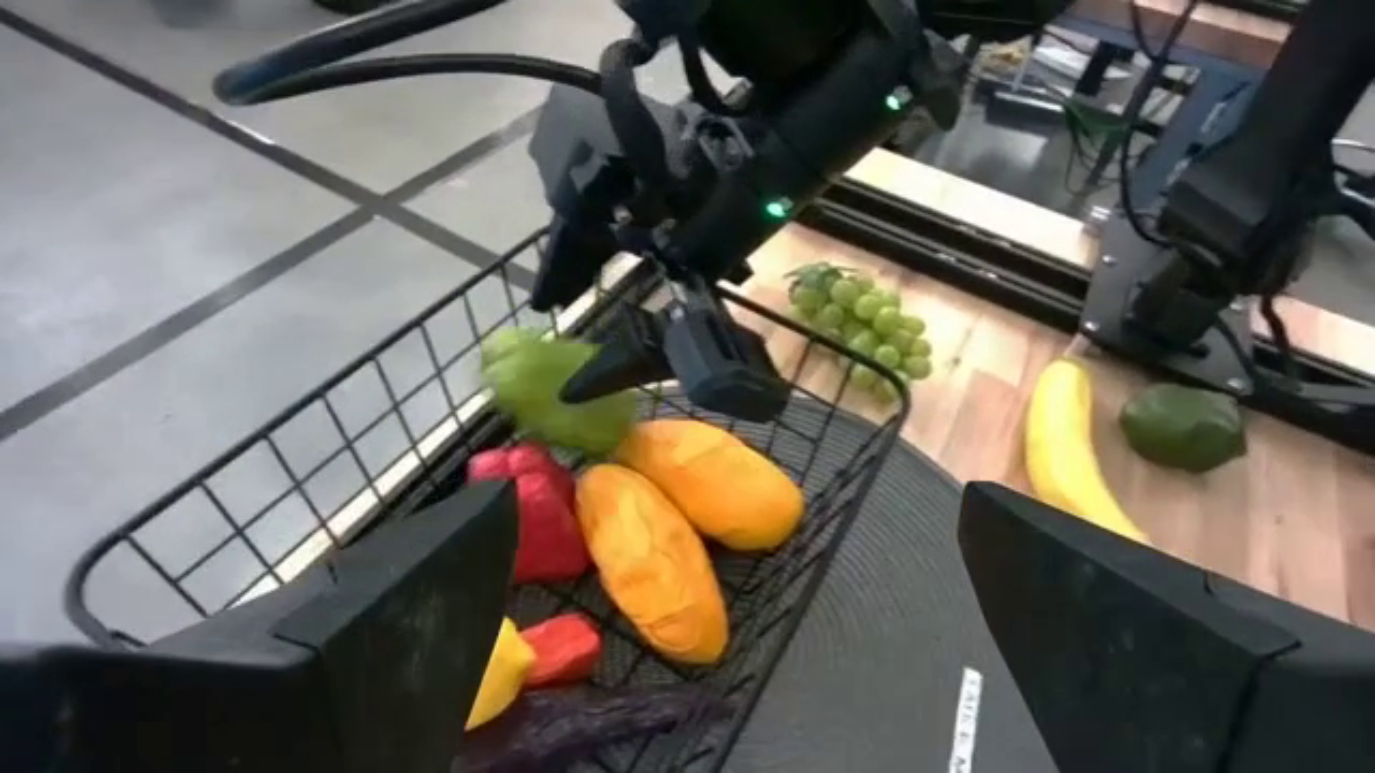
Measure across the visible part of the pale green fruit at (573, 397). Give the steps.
Real size ~ 9.4 cm
Opposite edges: (482, 352), (632, 427)
Size in the image = sqrt((632 - 482)**2 + (427 - 352)**2) = 168 px
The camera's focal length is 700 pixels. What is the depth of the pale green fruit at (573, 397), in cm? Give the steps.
Depth = focal length * real size / size in the image = 700 * 9.4 / 168 = 39.2 cm
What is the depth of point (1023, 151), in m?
2.275
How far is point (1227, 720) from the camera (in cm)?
6.1
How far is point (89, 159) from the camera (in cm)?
201.6
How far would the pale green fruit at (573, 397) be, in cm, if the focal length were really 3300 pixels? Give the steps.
Depth = focal length * real size / size in the image = 3300 * 9.4 / 168 = 184.6 cm
